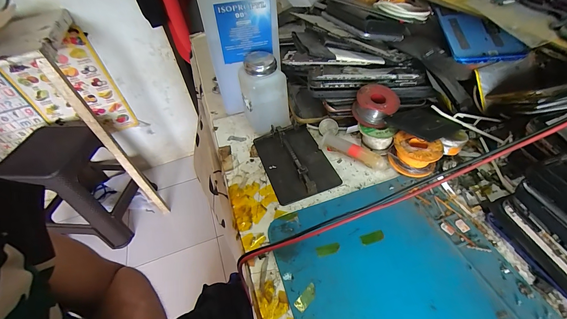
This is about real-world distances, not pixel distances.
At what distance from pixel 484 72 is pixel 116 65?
1430 millimetres

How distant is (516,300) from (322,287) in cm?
16.0

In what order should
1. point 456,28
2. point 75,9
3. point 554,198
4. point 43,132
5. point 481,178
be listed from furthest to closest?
point 43,132
point 75,9
point 456,28
point 481,178
point 554,198

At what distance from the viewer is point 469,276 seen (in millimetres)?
236

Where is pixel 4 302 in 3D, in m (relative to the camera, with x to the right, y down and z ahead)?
(-0.189, 0.097, 0.179)

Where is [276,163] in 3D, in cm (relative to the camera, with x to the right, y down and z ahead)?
(-0.9, 0.5, 34.2)

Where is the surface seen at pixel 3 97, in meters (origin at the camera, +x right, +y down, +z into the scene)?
(-1.230, -0.272, 1.162)

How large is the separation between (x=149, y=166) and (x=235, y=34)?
5.036ft

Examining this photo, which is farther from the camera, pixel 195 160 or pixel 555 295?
pixel 195 160

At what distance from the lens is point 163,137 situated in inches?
62.15

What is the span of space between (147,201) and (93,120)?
62.6 cm

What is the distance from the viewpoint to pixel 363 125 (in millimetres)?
343

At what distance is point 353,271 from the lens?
24.9cm

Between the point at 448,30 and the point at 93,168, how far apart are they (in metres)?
1.79

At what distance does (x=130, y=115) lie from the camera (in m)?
1.42

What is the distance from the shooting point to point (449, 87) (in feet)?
1.07

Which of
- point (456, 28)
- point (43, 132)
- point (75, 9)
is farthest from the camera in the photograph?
point (43, 132)

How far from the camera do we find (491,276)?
0.769 feet

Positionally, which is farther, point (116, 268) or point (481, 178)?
point (116, 268)

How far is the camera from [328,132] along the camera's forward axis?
349 millimetres

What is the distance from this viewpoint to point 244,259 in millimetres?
260

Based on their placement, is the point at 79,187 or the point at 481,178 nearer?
the point at 481,178

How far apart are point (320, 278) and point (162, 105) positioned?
142.6 centimetres
